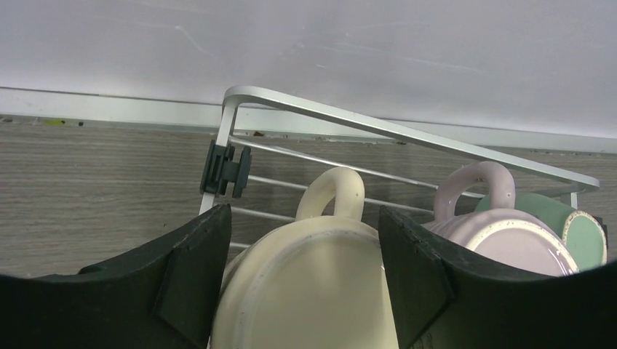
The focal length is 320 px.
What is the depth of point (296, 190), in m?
0.276
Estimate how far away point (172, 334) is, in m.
0.088
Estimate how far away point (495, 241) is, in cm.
16.5
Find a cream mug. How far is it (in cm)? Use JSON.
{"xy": [313, 291], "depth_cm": 12.8}
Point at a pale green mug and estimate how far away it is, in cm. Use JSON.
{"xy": [575, 225], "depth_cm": 21.4}
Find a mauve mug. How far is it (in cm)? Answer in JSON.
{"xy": [509, 243], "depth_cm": 16.8}
